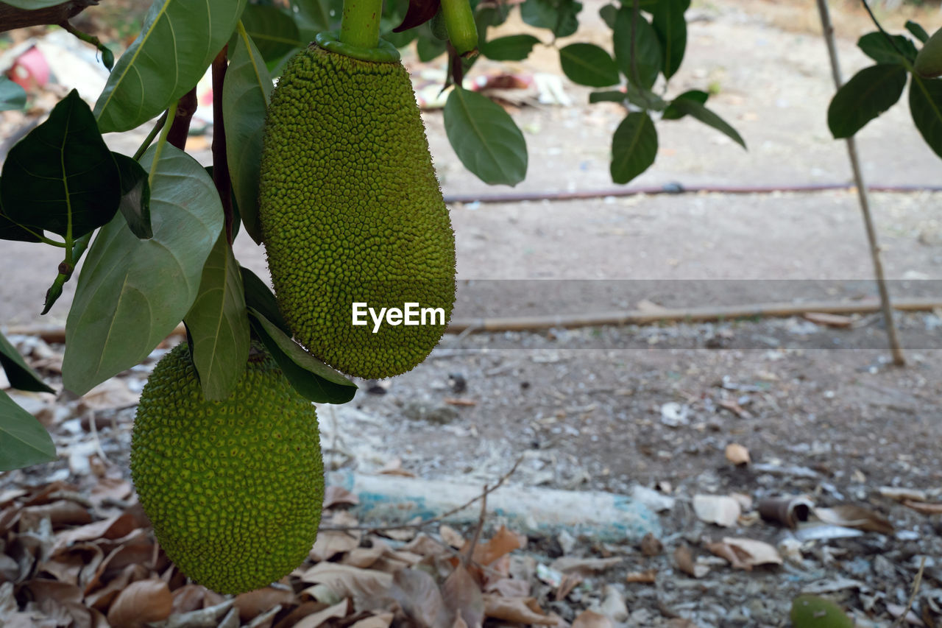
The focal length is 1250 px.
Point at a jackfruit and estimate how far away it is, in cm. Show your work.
Location: (355, 211)
Edges: (327, 36), (377, 378)
Apparent span = √((377 − 327)² + (378 − 36)²) = 346 px
Real span ≈ 30.7 cm
Depth = focal length × real span ÷ apparent span = 1250 × 30.7 ÷ 346 = 110.9 cm
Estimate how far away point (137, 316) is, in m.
1.04
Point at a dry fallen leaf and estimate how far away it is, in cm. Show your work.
Location: (349, 580)
Edges: (302, 573), (389, 587)
Apparent span = √((389 − 302)² + (587 − 573)²) = 88 px
Real span ≈ 13.1 cm
Depth = focal length × real span ÷ apparent span = 1250 × 13.1 ÷ 88 = 186.1 cm
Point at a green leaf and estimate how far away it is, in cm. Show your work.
Location: (141, 274)
Edges: (77, 393), (202, 167)
Apparent span = √((202 − 77)² + (393 − 167)²) = 258 px
Real span ≈ 21.6 cm
Depth = focal length × real span ÷ apparent span = 1250 × 21.6 ÷ 258 = 104.7 cm
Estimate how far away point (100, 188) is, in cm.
103.5
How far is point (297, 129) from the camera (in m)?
1.11
